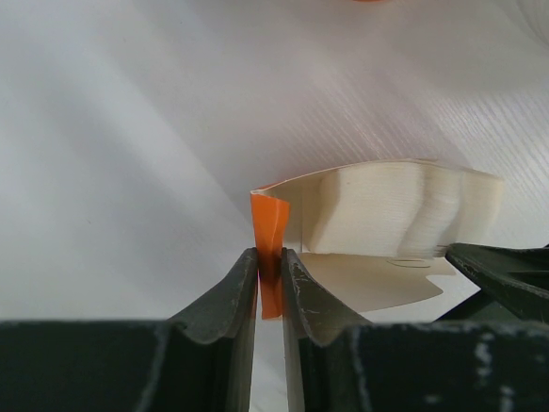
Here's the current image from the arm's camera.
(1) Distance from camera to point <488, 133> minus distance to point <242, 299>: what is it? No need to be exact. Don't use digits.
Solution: Six inches
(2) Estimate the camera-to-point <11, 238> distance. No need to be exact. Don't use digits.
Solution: Twelve inches
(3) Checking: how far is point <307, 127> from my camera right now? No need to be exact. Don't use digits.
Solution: Ten inches
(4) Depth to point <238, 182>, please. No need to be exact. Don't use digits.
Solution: Eleven inches
